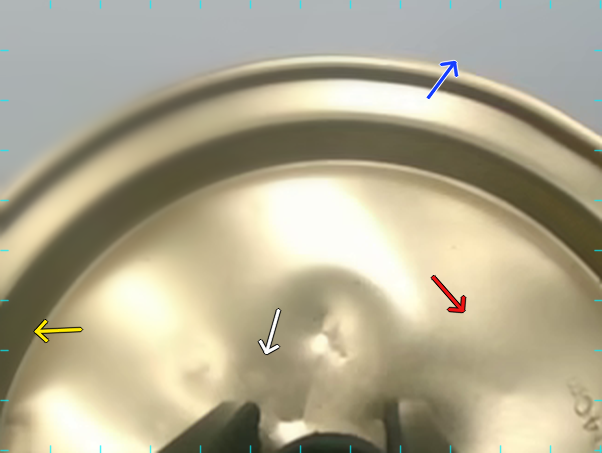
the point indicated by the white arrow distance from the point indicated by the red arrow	3.9 centimetres
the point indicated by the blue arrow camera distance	47.5 centimetres
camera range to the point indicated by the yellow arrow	15.1 centimetres
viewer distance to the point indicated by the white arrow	14.1 centimetres
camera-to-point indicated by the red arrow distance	13.7 centimetres
